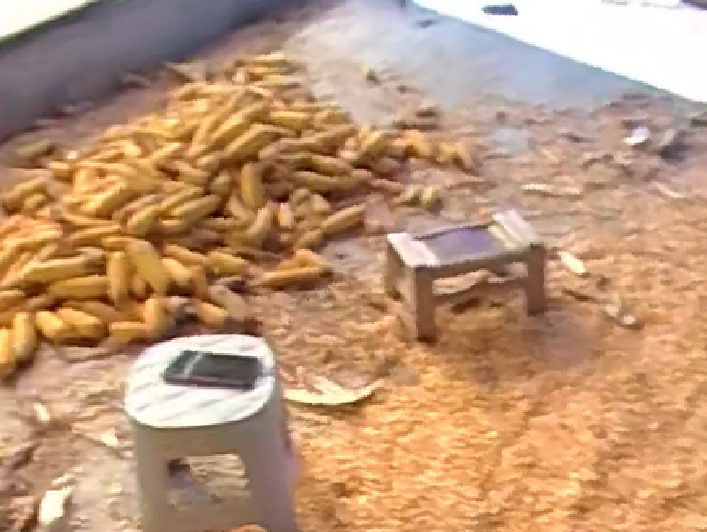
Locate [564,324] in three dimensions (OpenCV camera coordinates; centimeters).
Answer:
(54.7, 15.2, 241.3)

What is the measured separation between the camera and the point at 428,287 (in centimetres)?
245.2

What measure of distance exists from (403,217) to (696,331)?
980mm

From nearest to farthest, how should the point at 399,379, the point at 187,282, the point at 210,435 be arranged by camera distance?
the point at 210,435 < the point at 399,379 < the point at 187,282

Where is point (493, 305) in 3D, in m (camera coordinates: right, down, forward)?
(0.367, 0.103, 2.447)

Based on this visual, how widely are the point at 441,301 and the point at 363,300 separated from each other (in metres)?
0.256

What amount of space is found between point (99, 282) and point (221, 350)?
0.871 metres

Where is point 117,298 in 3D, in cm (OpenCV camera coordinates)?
(-64.8, 8.9, 253.6)

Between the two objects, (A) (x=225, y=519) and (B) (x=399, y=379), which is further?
(B) (x=399, y=379)

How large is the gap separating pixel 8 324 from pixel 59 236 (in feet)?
1.222

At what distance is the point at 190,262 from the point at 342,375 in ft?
2.067

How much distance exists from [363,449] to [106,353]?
2.604 feet

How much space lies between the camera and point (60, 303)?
2.571 metres

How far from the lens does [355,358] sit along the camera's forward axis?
2.367m

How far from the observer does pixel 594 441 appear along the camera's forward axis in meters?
2.012

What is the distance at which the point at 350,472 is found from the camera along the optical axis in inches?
79.10

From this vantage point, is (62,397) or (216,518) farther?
(62,397)

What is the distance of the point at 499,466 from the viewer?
6.412 feet

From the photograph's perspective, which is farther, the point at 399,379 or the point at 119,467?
the point at 399,379

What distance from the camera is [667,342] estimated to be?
2.330 m

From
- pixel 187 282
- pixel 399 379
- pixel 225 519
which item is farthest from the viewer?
pixel 187 282

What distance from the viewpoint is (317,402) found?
2226mm

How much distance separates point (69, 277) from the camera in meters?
2.647
